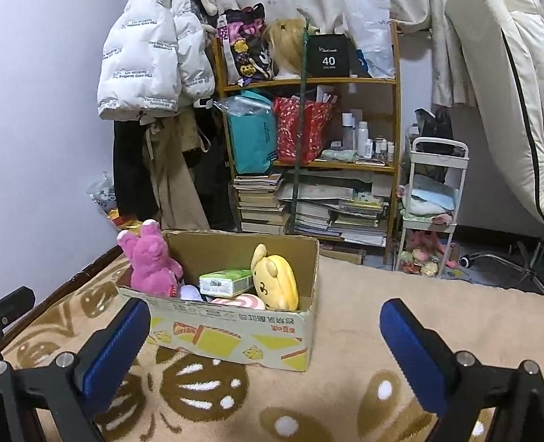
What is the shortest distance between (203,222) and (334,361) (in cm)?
101.6

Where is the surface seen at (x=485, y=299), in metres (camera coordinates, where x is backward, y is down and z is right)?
(-0.360, 0.137, 0.377)

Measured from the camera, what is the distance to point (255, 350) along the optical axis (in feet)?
0.973

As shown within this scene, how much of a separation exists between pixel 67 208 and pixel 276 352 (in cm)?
121.3

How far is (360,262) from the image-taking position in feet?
3.680

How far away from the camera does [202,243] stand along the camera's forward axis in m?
0.417

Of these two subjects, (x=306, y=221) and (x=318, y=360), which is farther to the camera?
(x=306, y=221)

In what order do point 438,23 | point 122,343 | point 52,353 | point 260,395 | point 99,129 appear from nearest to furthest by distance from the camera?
point 122,343 → point 260,395 → point 52,353 → point 438,23 → point 99,129

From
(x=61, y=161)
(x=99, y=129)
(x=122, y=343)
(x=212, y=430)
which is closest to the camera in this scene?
(x=122, y=343)

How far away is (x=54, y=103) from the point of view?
84.4cm

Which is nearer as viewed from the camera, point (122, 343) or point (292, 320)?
point (122, 343)

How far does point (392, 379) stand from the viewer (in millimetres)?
280

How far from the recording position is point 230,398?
279mm

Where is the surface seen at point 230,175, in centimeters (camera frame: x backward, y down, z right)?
(-123.4, -20.7, -18.8)

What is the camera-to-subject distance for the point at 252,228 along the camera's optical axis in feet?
4.141

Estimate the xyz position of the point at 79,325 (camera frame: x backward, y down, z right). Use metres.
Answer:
(-0.397, 0.198, -0.362)

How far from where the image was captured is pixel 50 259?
0.960 m

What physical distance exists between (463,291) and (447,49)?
0.947m

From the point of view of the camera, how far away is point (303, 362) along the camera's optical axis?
0.961 feet

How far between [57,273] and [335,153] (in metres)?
1.372

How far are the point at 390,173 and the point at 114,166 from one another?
45.12 inches

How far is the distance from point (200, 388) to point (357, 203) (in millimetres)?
938

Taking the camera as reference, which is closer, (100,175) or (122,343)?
(122,343)
